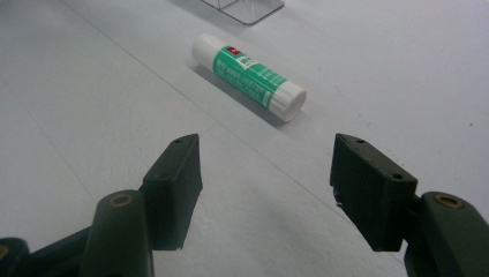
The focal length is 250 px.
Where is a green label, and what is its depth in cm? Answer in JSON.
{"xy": [247, 74], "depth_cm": 17.7}
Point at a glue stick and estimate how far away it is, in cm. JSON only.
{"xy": [272, 90], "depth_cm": 16.9}
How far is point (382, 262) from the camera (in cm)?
13.2
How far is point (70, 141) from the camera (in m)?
0.18
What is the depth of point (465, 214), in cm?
6.0
